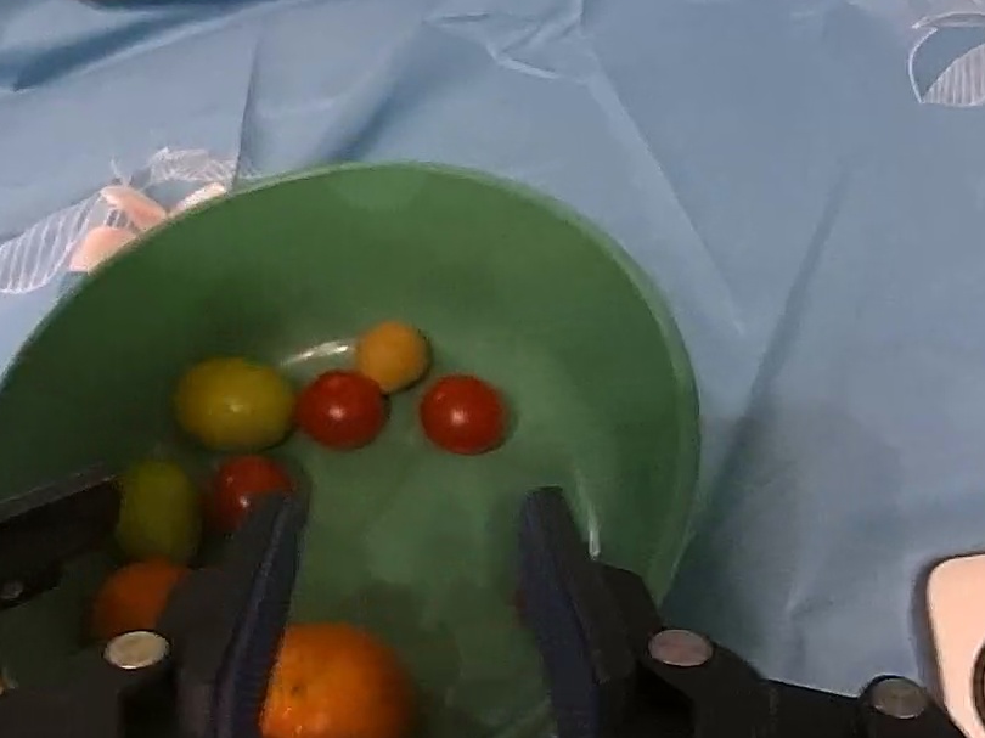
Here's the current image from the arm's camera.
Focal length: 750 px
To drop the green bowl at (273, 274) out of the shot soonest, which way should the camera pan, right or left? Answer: right
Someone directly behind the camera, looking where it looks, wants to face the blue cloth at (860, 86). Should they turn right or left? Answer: right
